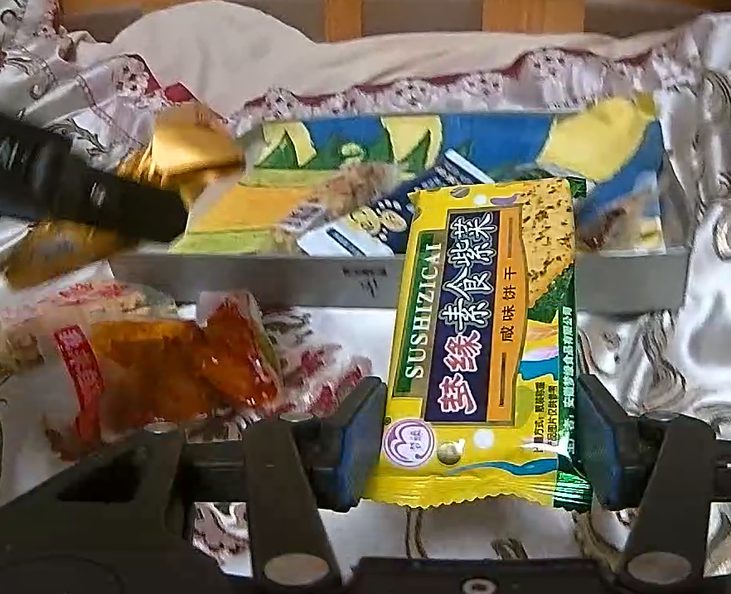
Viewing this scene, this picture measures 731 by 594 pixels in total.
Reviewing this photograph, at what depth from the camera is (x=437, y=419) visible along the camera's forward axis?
0.455ft

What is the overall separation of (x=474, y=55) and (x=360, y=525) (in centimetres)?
50.8

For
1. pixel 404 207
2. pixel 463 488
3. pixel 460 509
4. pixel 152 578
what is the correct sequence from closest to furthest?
pixel 152 578
pixel 463 488
pixel 460 509
pixel 404 207

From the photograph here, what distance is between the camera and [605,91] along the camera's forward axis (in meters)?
0.516

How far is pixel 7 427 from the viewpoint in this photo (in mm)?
275

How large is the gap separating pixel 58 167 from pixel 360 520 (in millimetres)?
166

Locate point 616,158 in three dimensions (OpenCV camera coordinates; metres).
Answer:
(0.190, -0.105, 0.438)

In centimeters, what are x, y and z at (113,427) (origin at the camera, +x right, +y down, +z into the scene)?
(-11.9, 6.1, 27.0)

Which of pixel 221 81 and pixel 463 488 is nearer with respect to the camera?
pixel 463 488

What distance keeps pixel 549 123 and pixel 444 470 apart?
42.8 cm

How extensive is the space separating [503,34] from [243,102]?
0.288 meters

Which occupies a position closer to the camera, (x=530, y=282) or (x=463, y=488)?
(x=463, y=488)

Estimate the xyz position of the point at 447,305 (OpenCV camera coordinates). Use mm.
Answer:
(21, 2, 157)

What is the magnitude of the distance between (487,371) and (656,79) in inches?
19.41

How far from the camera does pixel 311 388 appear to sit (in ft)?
0.953

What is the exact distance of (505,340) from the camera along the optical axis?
14.5cm

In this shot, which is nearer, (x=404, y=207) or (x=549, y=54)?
(x=404, y=207)

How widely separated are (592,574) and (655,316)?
0.264 metres

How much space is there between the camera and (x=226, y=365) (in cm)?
28.7

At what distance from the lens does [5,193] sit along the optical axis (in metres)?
0.123

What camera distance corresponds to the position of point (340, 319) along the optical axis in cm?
32.5

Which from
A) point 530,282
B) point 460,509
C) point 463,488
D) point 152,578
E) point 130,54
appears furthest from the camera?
point 130,54

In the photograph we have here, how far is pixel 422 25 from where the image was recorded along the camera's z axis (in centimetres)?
67.1
